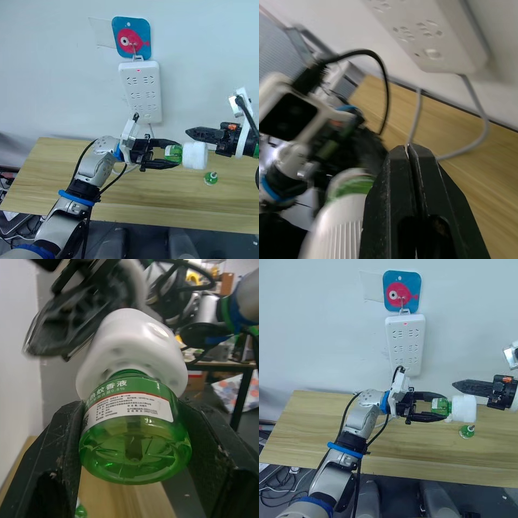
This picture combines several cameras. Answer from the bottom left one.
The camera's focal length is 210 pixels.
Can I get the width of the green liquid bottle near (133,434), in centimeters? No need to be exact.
4 cm
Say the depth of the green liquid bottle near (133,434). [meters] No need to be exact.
0.07 m
